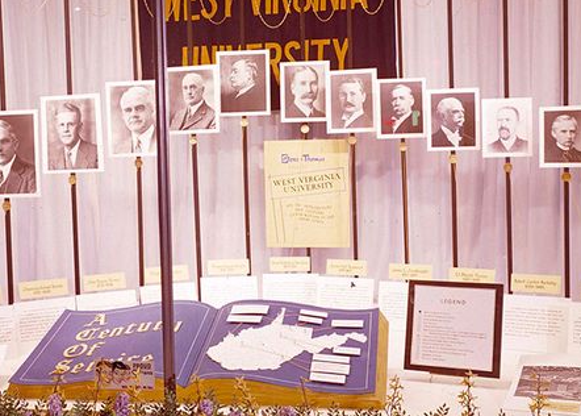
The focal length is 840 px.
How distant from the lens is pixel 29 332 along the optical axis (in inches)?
133

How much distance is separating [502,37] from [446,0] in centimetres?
32

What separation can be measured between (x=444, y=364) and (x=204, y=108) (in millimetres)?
1491

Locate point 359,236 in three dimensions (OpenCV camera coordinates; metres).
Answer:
(0.32, 0.13, 4.01)

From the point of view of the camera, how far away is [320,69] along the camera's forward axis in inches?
148

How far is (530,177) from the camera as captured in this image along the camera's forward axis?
3.80m

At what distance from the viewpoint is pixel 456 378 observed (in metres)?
3.19

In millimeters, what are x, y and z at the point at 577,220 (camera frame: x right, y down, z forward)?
(1195, 52, 3672)

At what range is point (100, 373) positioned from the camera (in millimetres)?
2880

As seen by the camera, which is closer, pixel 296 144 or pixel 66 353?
pixel 66 353

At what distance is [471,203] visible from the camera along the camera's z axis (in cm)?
392

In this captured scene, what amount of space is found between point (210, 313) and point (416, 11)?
67.8 inches

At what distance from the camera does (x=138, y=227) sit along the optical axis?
3864 mm

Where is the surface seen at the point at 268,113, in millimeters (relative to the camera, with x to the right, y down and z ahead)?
(-104, -437, 3913)

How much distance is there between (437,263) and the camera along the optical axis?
13.1ft

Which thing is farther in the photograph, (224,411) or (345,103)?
(345,103)

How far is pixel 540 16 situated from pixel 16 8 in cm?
236

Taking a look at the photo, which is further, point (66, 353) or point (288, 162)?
point (288, 162)

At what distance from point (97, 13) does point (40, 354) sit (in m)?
1.67

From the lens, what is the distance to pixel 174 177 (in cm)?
409

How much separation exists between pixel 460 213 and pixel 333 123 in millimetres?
731
